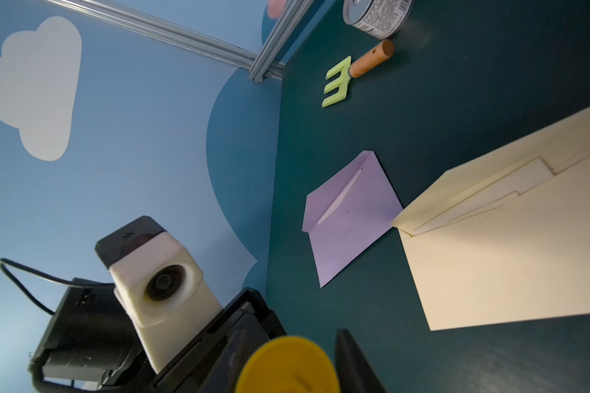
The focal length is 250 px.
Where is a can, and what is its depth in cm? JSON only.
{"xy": [377, 15], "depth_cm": 33.1}
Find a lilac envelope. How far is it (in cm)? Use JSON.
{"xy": [352, 206], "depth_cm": 40.0}
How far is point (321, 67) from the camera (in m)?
0.543
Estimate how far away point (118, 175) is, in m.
0.602
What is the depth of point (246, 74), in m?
0.734
